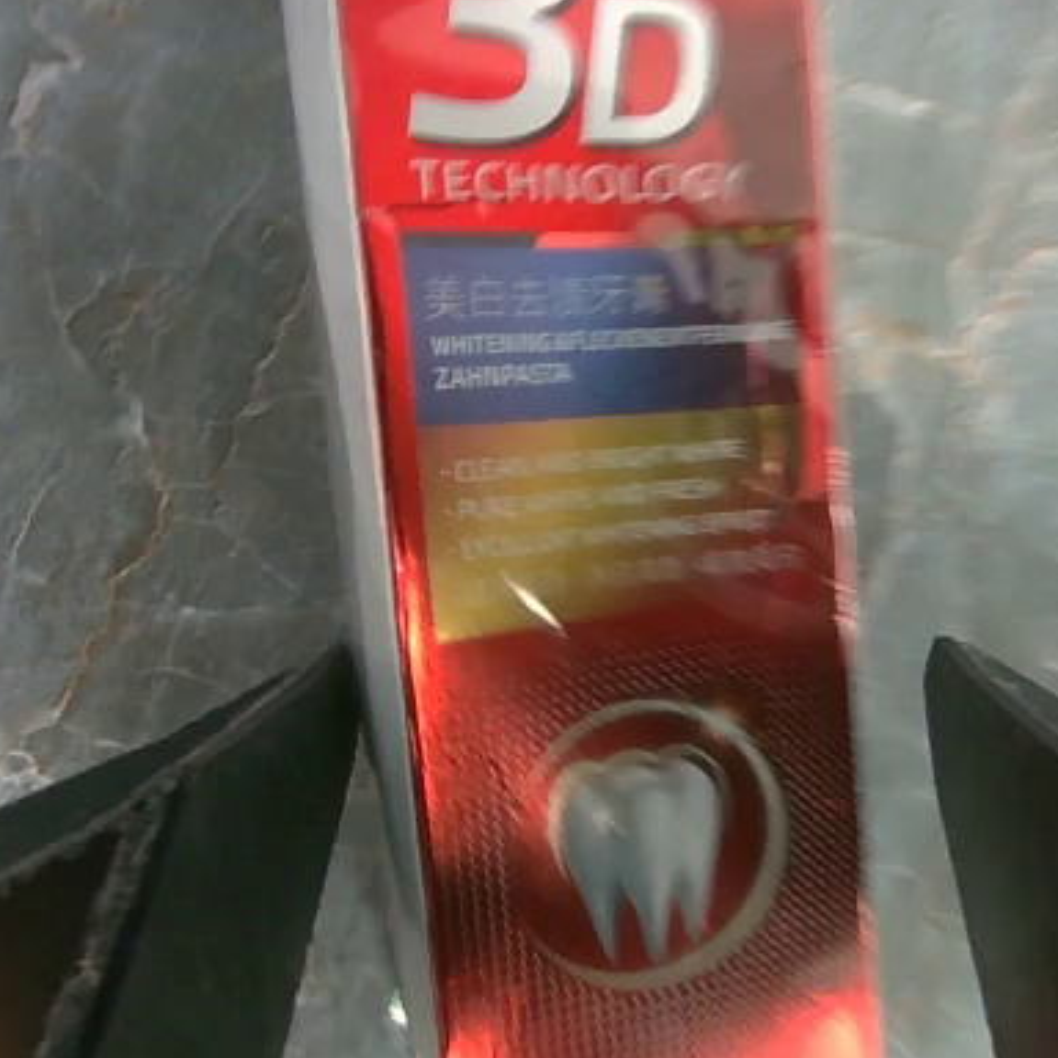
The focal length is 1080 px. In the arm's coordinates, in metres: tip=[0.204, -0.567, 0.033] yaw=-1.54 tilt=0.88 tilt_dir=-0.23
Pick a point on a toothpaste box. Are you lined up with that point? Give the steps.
Toothpaste box: pixel (555, 67)
Going straight down, the gripper lands at: (640, 674)
Gap right in the image ≈ -0.016 m
Gap up in the image ≈ 0.072 m
Image right, in the arm's axes = (cos(yaw), sin(yaw)) = (cos(-1.54), sin(-1.54)) = (0.031, -1.000)
Image up, in the arm's axes = (-sin(yaw), cos(yaw)) = (1.000, 0.031)
Move = gap right × image right + gap up × image up = -0.016 × (0.031, -1.000) + 0.072 × (1.000, 0.031) = (0.072, 0.018) m
Goal = tip + move = (0.204, -0.567) + (0.072, 0.018) = (0.276, -0.549) m
Distance to move = √(0.072² + 0.018²) = 0.074 m
Lined up (within 0.02 m)? 0.074 ≥ 0.02, so no
